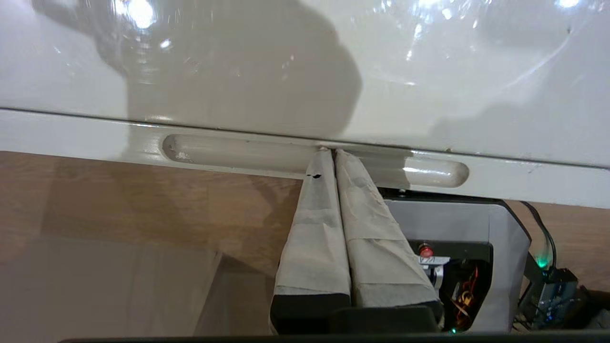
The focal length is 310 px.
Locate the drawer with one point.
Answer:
(305,162)

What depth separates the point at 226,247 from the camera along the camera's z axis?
0.922 meters
